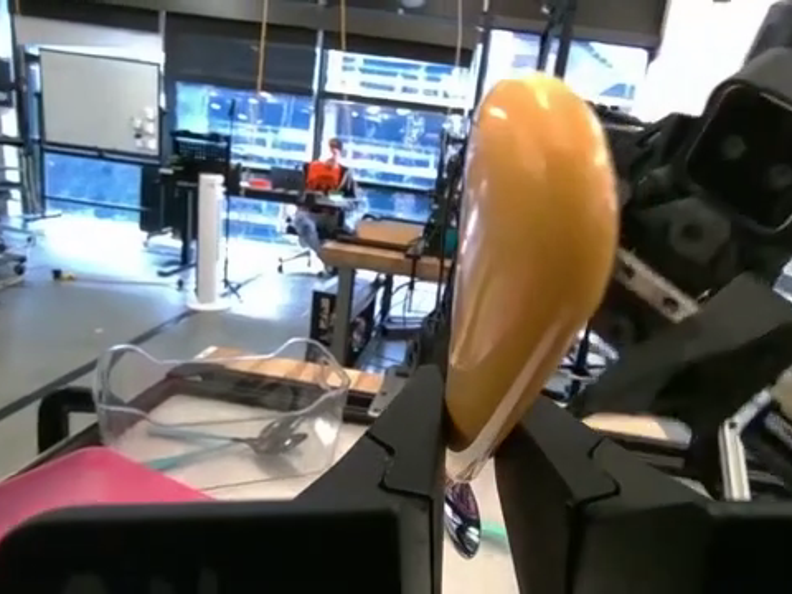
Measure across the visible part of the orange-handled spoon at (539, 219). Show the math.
Actual size ≈ 4.6 cm
Edge pixels: (519, 419), (554, 77)
Apparent size = √((554 - 519)² + (419 - 77)²) = 344 px
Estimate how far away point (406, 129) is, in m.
4.509
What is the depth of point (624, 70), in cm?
437.8
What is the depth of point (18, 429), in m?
1.960
